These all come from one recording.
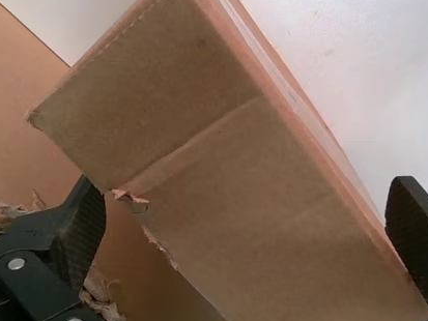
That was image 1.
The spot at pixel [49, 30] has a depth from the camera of 362 mm.
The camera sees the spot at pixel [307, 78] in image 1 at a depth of 383 mm.
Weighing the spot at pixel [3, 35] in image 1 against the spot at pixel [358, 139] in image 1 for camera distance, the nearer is the spot at pixel [3, 35] in image 1.
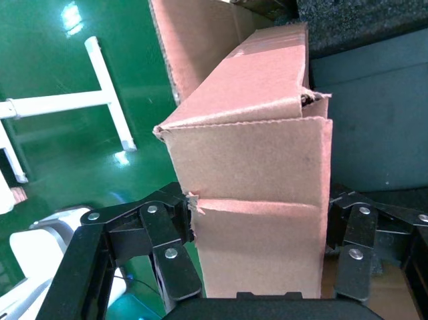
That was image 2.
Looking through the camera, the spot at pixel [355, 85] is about 390 mm away.
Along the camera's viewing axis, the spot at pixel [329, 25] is 328 mm out.
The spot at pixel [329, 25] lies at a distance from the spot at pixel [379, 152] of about 199 mm.
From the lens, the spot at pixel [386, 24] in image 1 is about 364 mm away.
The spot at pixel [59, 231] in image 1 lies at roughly 122 mm from the camera.
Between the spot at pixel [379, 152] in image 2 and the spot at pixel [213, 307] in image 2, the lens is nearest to the spot at pixel [213, 307] in image 2.
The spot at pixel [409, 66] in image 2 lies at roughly 354 mm from the camera.
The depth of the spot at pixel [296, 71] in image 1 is 380 mm.
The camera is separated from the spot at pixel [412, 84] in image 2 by 359 mm.
